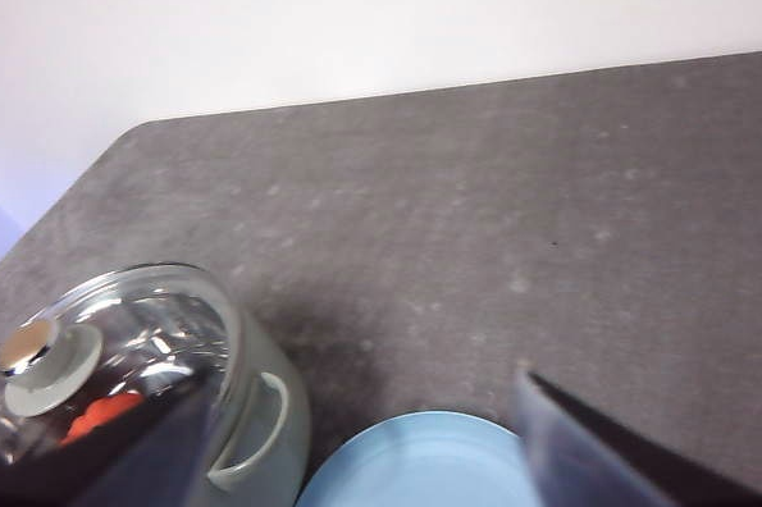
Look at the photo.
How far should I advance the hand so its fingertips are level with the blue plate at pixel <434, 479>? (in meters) 0.215
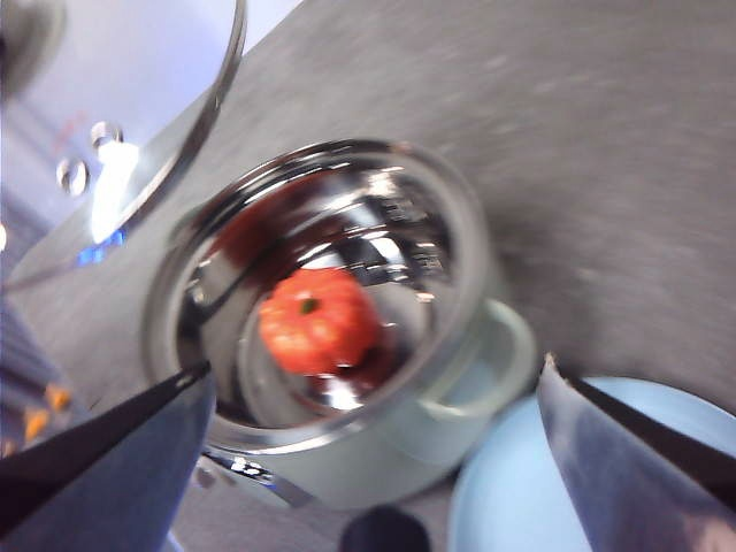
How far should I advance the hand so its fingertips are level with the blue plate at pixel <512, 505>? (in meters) 0.144
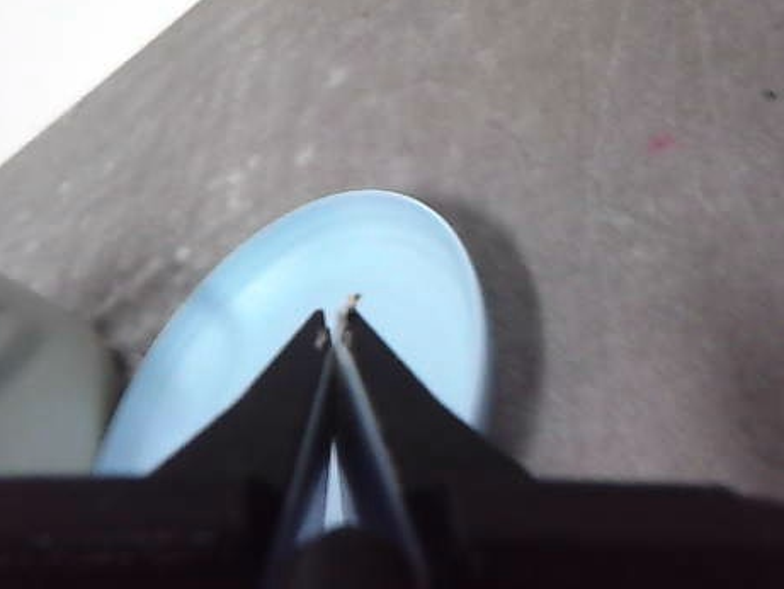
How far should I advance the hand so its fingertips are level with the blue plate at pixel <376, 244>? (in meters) 0.184
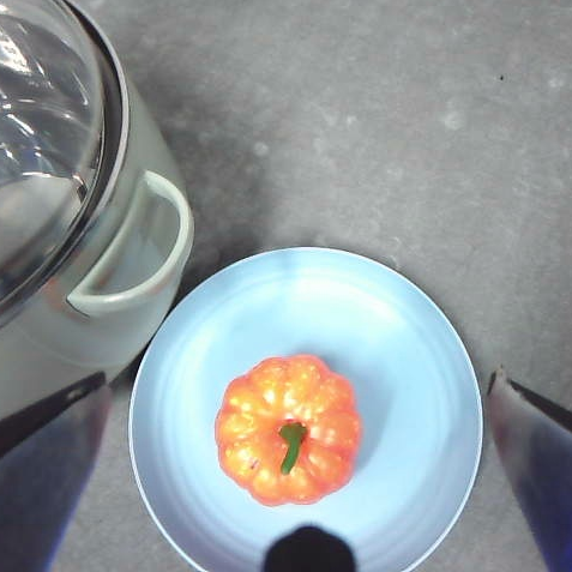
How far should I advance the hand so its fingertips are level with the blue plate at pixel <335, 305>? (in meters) 0.208
